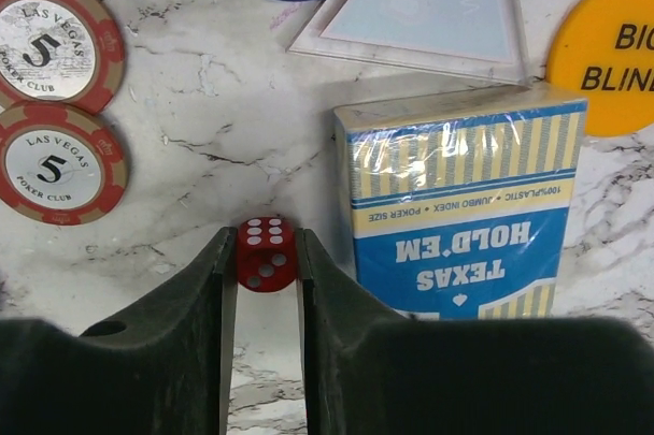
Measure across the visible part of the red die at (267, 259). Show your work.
Real size: about 2.4 cm
Endpoints: (267, 216), (267, 292)
Apparent size = 292 - 216 = 76 px
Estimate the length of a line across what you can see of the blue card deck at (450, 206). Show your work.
Real size: about 6.6 cm
Endpoints: (345, 214), (571, 197)
Apparent size = sqrt((571 - 345)^2 + (214 - 197)^2) = 227 px
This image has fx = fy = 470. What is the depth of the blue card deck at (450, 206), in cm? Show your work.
Distance from the camera = focal length * real size / apparent size = 470 * 6.6 / 227 = 13.7 cm
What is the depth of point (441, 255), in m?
0.138
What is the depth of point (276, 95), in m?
0.134
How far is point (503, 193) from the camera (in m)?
0.131
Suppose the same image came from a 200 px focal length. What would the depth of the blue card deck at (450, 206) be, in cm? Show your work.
Distance from the camera = focal length * real size / apparent size = 200 * 6.6 / 227 = 5.8 cm
